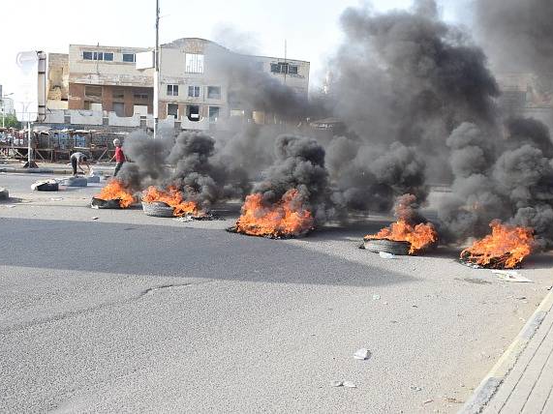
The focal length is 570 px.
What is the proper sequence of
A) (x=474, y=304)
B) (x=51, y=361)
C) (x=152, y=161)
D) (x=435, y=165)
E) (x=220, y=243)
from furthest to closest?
1. (x=152, y=161)
2. (x=435, y=165)
3. (x=220, y=243)
4. (x=474, y=304)
5. (x=51, y=361)

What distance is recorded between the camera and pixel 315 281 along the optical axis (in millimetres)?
7544

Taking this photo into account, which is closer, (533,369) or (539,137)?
(533,369)

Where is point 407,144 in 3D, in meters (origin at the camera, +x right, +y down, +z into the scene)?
(2.98, -1.42, 13.08)

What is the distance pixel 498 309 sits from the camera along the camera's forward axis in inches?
263

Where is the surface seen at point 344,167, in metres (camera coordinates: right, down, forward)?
(1.53, -0.88, 12.91)

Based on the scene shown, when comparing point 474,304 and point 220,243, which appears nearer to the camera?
point 474,304

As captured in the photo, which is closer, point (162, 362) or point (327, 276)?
point (162, 362)

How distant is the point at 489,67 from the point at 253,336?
1047 cm

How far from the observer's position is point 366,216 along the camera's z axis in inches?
519

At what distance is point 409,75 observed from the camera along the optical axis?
12543mm

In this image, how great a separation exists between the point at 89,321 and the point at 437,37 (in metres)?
10.2

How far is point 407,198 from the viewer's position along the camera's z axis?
10.5 metres

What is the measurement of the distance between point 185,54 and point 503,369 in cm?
2864

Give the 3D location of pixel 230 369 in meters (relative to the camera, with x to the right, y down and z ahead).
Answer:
(-0.36, 1.26, 4.41)

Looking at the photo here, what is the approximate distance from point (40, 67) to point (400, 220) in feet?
58.9

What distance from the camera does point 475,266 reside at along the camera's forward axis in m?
9.03

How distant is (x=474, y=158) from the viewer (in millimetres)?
10299

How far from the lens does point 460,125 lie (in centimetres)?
1116

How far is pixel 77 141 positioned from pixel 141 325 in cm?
3220

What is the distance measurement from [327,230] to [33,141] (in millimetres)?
25636

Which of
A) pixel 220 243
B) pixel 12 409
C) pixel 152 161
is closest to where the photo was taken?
pixel 12 409

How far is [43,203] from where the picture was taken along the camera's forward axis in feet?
47.8
